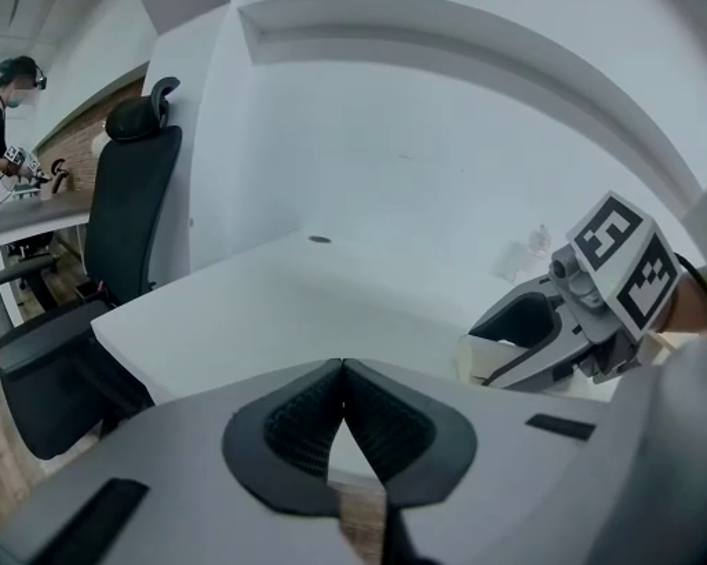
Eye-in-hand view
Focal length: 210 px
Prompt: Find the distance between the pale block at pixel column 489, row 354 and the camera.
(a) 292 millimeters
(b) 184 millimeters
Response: (b) 184 millimeters

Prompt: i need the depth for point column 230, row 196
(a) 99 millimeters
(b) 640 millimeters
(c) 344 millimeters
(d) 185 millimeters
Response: (b) 640 millimeters

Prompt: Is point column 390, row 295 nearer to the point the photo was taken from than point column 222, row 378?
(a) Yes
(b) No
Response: (b) No

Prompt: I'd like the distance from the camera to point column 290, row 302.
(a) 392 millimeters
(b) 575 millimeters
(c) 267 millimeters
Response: (c) 267 millimeters

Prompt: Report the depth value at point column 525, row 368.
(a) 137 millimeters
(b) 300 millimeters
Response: (a) 137 millimeters

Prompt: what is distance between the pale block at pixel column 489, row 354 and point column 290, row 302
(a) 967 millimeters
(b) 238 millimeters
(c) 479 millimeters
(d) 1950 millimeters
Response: (b) 238 millimeters

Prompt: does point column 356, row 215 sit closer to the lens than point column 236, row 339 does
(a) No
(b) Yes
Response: (a) No

